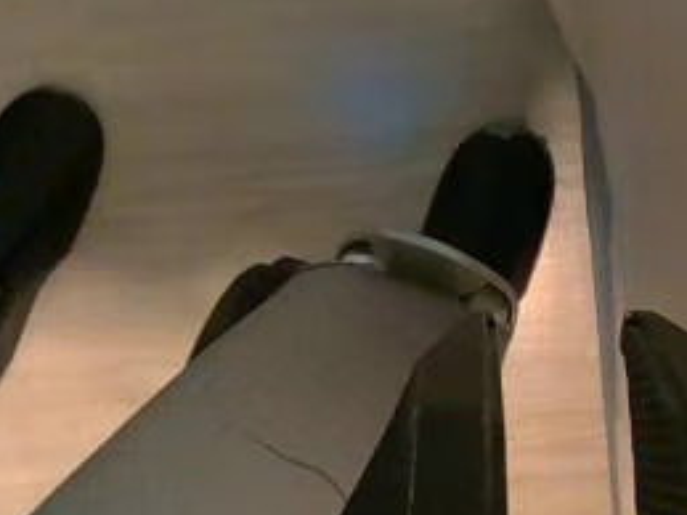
1. What is the distance between the camera and the spot at (425, 508)? Spell it out.
eight centimetres
2. Distance of the spot at (27, 240) relative to the spot at (425, 508)? Spell it out.
sixty-two centimetres
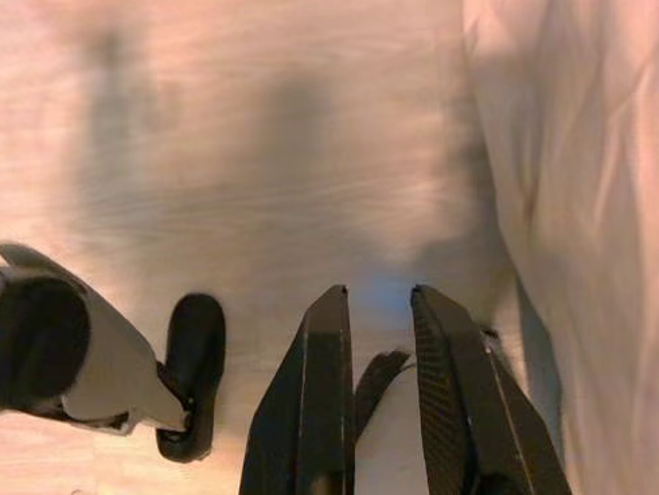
3. What is the distance between the camera and the spot at (406, 66)? Spell it out.
sixty centimetres
4. Distance of the spot at (254, 67) relative to the spot at (322, 69)? Spell it out.
eight centimetres
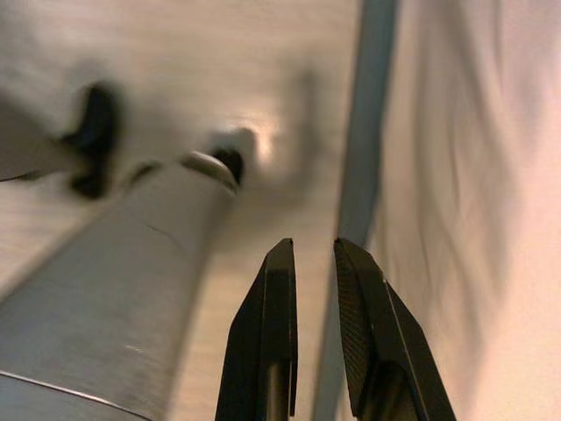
5. What is the distance between the camera and the spot at (420, 368)? Spell it out.
seven centimetres
6. Distance of the spot at (77, 392) relative to the spot at (426, 403)? Spell it out.
eight centimetres
